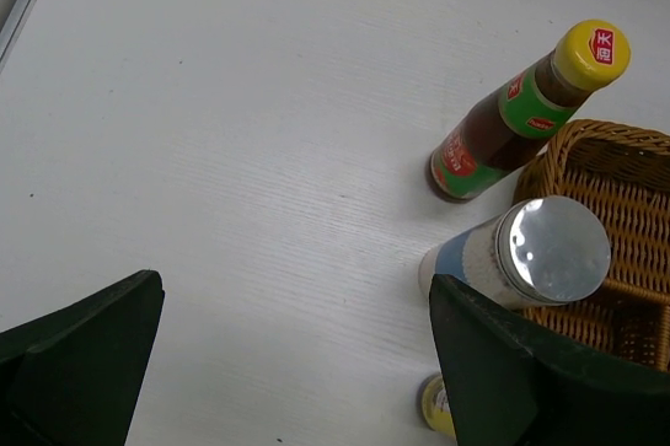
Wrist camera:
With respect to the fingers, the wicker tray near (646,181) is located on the right.
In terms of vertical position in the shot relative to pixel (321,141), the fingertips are further down.
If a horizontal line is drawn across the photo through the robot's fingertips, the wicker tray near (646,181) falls above it.
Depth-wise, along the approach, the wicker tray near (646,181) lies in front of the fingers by 8.4 inches.
